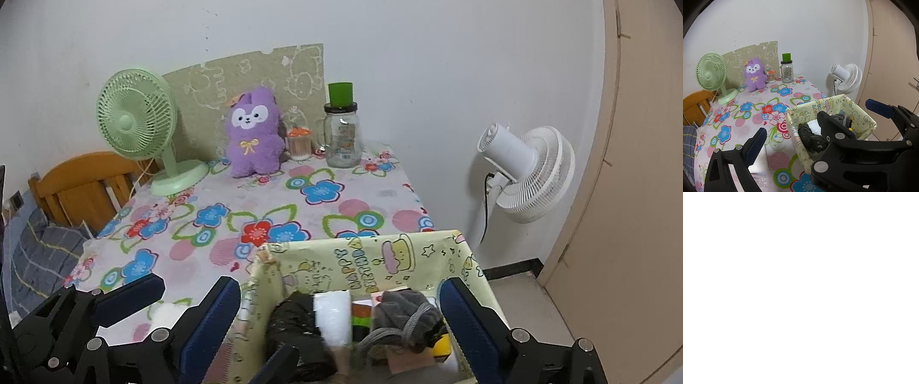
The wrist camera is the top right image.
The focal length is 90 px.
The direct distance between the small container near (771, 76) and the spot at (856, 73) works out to 628 millimetres.
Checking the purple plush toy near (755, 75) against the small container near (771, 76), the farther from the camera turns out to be the small container.
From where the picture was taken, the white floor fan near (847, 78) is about 674 millimetres away.
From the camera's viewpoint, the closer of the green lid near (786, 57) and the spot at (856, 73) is the green lid near (786, 57).
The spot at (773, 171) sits 176 millimetres from the camera.
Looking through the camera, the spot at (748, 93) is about 481 millimetres away.
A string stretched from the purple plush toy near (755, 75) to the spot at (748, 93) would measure 117 millimetres.
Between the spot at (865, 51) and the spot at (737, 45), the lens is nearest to the spot at (737, 45).
